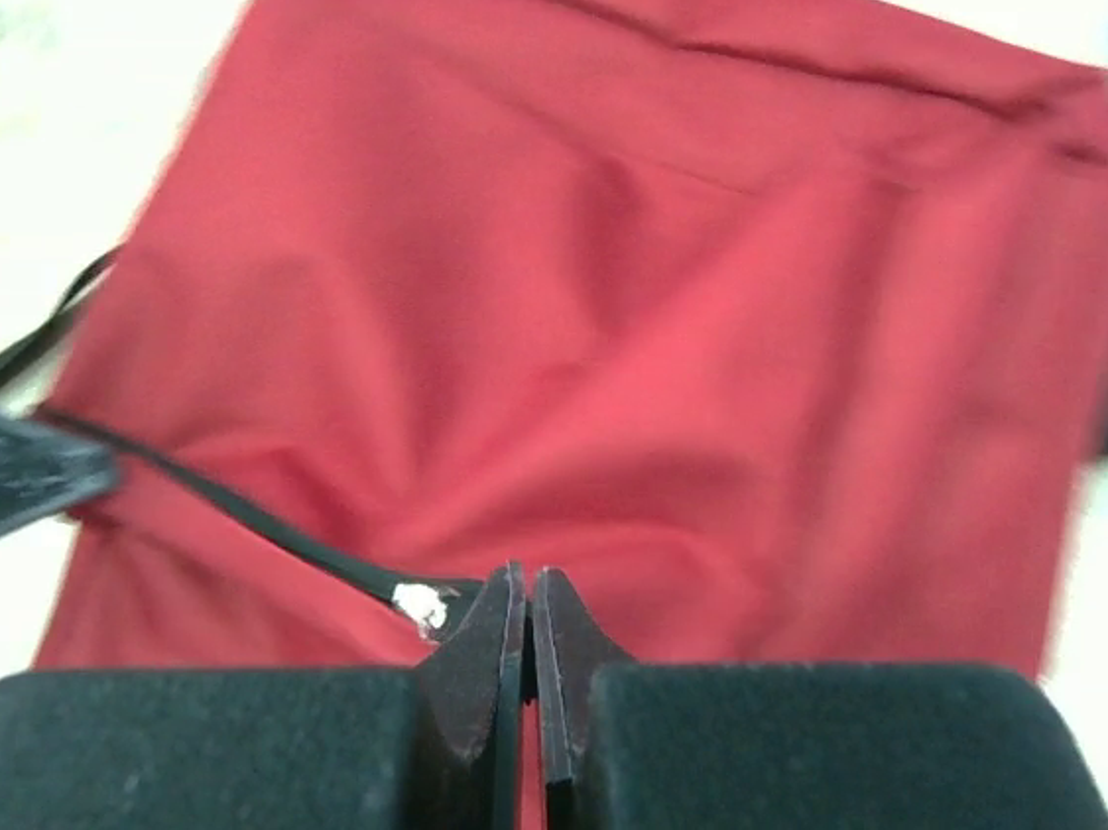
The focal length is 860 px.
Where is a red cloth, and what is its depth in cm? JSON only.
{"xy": [640, 282], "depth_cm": 25.0}
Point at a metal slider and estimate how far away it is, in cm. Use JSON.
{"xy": [420, 604], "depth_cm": 19.9}
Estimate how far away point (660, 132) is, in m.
0.27
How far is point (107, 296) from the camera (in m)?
0.25
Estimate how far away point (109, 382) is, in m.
0.25
